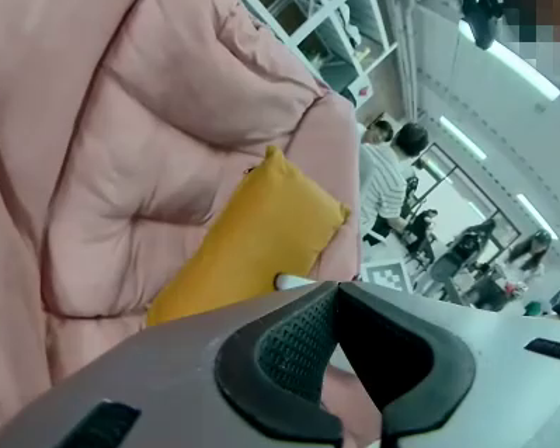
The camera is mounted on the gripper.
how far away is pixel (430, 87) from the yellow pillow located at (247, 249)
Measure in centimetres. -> Approximately 458.2 cm.
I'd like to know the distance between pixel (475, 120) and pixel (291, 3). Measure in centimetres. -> Approximately 361.8 cm.
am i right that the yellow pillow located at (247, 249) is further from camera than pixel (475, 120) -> No.
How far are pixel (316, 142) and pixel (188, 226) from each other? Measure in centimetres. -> Approximately 29.8 cm.
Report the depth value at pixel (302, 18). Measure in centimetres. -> Approximately 150.7 cm.
